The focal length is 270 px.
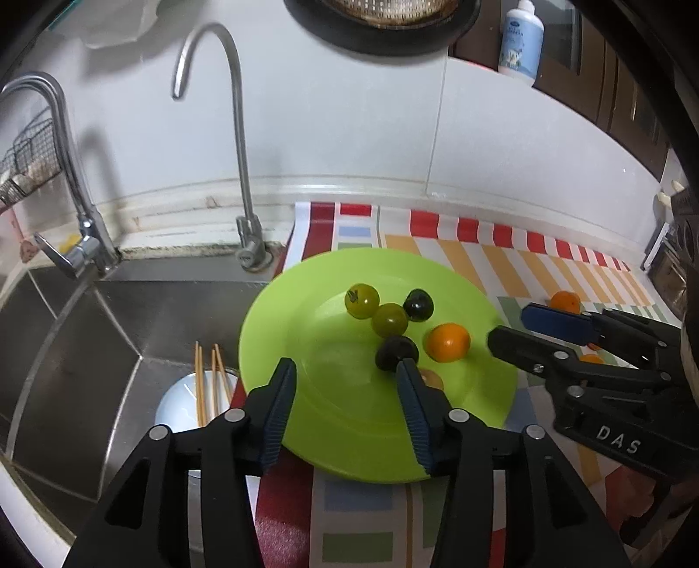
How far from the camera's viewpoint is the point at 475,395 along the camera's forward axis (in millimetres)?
170

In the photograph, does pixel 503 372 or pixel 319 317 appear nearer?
pixel 503 372

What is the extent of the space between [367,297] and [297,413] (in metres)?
0.10

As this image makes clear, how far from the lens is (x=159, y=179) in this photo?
1.024 feet

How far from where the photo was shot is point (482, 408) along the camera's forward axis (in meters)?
0.16

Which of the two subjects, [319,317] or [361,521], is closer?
[361,521]

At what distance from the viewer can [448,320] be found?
0.749ft

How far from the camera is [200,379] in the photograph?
32.1 cm

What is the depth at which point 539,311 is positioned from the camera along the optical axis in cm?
14.0

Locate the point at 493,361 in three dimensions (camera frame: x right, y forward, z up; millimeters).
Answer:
(118, 187, -52)

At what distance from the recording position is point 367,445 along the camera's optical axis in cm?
14.4

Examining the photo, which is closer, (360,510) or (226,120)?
(360,510)

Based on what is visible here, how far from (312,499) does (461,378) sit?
13.6 cm

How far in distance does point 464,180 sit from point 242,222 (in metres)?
0.30

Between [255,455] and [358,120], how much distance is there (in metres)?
0.34

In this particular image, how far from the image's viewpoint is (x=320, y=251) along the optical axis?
0.31 m

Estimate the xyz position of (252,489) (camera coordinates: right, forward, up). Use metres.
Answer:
(-0.058, 0.126, -0.118)

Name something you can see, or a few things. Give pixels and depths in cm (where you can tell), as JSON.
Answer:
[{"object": "white wall", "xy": [480, 130], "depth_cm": 27.6}, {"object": "orange fruit", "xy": [447, 342], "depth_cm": 18.4}, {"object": "lotion bottle", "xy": [519, 39]}, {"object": "green plate", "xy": [315, 393], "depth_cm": 17.4}, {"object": "small brownish fruit", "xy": [430, 376]}, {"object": "steel sink", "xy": [109, 331]}]
